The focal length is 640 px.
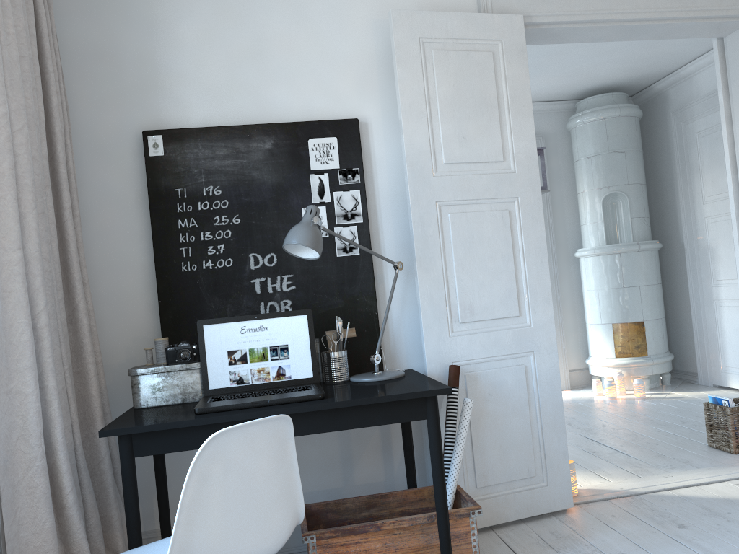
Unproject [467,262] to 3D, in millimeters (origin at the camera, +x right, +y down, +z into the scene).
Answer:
(440, -116, 2878)

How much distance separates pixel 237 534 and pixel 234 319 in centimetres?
103

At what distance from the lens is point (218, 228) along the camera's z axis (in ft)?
9.19

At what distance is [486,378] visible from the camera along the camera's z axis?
2.88m

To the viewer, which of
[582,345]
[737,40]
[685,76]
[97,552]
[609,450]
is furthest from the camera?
[582,345]

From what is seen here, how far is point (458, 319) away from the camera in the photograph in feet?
9.39

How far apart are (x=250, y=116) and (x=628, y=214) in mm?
4099

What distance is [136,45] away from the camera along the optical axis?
2.83 metres

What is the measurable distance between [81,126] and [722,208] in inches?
192

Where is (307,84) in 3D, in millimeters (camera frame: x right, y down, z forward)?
(-283, -939, 2933)

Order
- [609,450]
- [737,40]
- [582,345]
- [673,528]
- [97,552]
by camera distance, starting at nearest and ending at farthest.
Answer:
[97,552] < [673,528] < [737,40] < [609,450] < [582,345]

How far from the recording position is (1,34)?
2063 millimetres

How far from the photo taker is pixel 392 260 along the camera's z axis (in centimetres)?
297

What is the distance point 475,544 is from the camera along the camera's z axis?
2.37 meters

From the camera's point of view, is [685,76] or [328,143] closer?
[328,143]

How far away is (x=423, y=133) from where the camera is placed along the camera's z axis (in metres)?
2.84

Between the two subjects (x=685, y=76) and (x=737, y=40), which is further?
(x=685, y=76)

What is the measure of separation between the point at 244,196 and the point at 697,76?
4570 millimetres

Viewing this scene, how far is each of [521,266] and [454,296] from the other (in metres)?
0.37

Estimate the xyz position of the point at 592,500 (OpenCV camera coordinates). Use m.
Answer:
(1.08, 1.03, 3.10)

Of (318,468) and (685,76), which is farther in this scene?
(685,76)

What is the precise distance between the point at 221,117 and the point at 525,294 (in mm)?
1597

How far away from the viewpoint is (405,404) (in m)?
2.23
